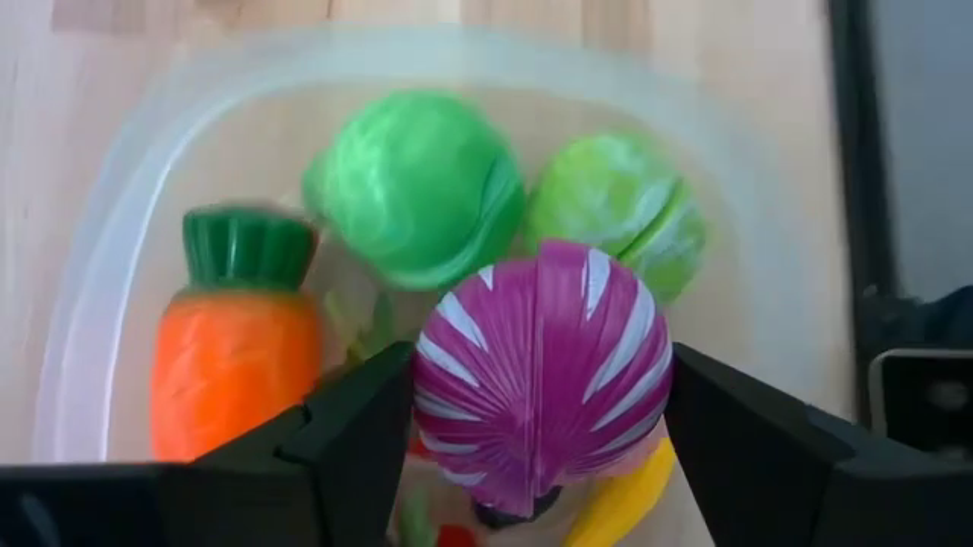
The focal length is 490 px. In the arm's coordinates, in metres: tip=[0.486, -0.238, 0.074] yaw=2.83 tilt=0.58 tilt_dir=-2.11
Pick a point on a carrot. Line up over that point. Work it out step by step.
Carrot: pixel (237, 342)
Spot straight below the gripper: (536, 363)
Error right in the picture ≈ -0.068 m
Error up in the picture ≈ 0.004 m
Picture right, in the arm's axes = (cos(yaw), sin(yaw)) = (cos(2.83), sin(2.83)) = (-0.952, 0.307)
Picture up, in the arm's axes = (-sin(yaw), cos(yaw)) = (-0.307, -0.952)
Move = error right · picture right + error up · picture up = -0.068 · (-0.952, 0.307) + 0.004 · (-0.307, -0.952) = (0.064, -0.025) m
New position = tip + move = (0.486, -0.238) + (0.064, -0.025) = (0.550, -0.263) m
Distance to move = √(0.064² + (-0.025)²) = 0.069 m
Lined up already (within 0.02 m)? 0.069 ≥ 0.02, so no
